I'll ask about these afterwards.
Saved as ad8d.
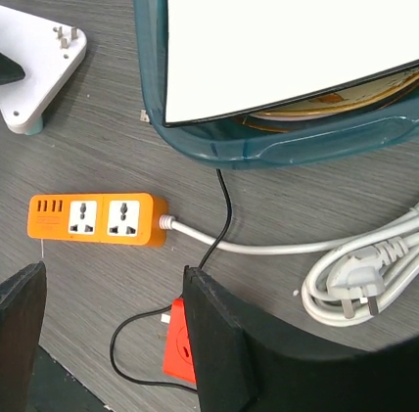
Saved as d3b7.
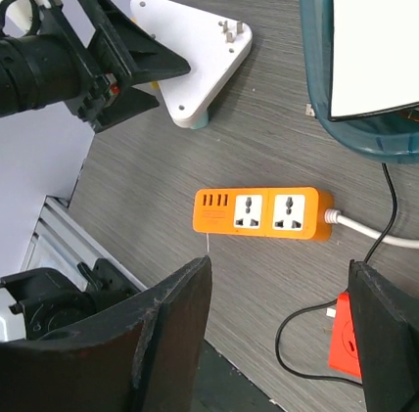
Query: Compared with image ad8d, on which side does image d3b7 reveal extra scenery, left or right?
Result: left
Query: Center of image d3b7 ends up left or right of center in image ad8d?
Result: left
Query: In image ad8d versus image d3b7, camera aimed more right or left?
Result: right
